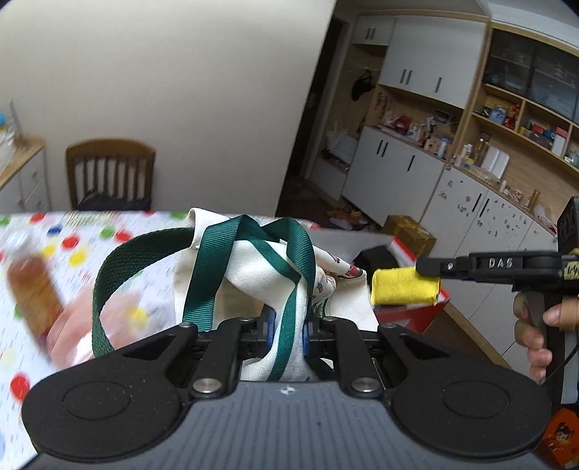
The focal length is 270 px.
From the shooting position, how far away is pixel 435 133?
6.778 feet

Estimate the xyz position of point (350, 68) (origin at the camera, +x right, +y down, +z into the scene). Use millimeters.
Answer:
(747, -2036, 2659)

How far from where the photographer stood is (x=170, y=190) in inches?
48.99

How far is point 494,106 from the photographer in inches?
57.87

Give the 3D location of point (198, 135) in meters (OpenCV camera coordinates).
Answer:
(-0.414, -0.497, 1.154)

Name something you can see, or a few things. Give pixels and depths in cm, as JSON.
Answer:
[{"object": "polka-dot table", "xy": [72, 239], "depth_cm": 44.5}, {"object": "cream canvas tote bag", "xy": [253, 268], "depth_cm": 12.8}]

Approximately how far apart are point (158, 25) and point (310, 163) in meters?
2.633

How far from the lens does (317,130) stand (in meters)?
3.063

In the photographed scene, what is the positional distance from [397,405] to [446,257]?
213.4cm

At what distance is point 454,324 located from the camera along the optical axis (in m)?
1.722

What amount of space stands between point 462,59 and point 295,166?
2334mm

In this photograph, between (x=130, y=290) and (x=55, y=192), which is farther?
(x=55, y=192)

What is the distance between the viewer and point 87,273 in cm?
39.1

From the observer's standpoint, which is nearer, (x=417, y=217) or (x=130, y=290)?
(x=130, y=290)

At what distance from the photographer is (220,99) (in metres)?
1.100

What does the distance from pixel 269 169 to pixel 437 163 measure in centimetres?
135.4

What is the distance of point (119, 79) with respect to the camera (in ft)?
2.719

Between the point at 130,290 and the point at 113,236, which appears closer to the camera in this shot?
the point at 130,290
